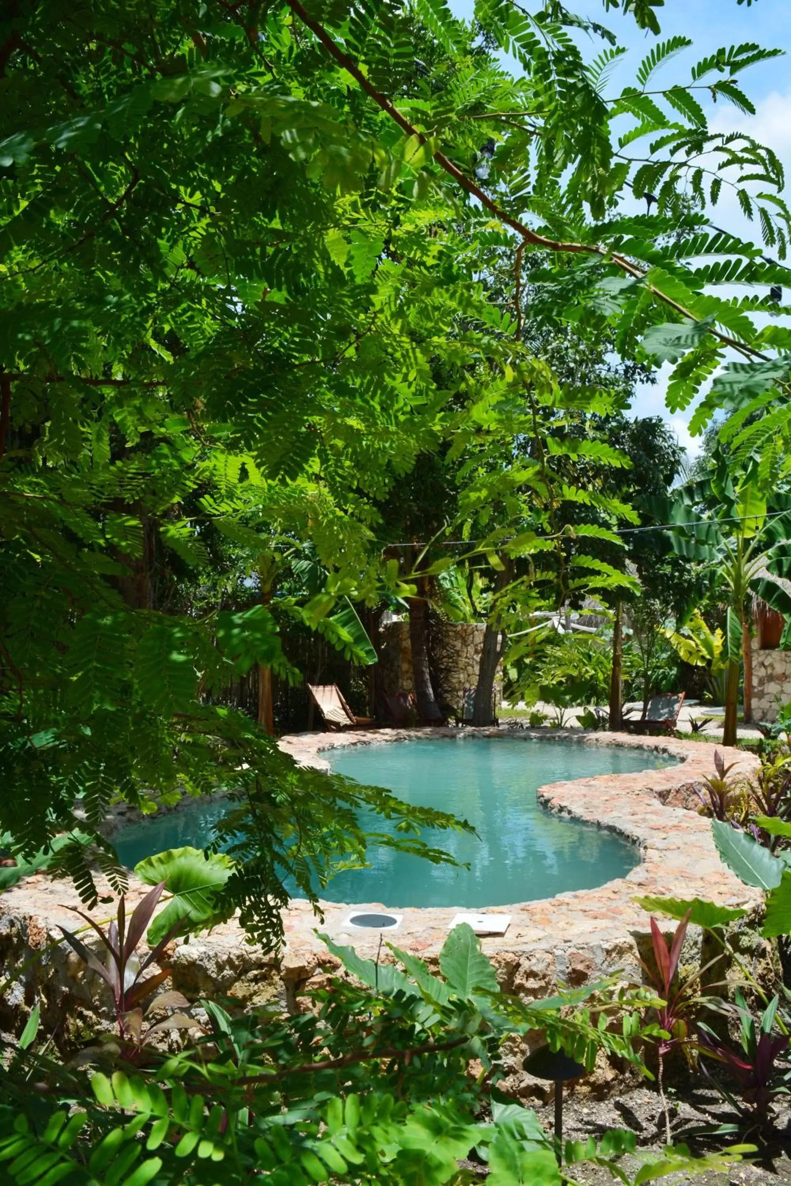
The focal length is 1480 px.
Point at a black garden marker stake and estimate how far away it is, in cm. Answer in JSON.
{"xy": [559, 1077], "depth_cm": 449.3}
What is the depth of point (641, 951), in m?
5.964
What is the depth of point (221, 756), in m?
3.792
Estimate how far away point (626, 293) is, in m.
3.416
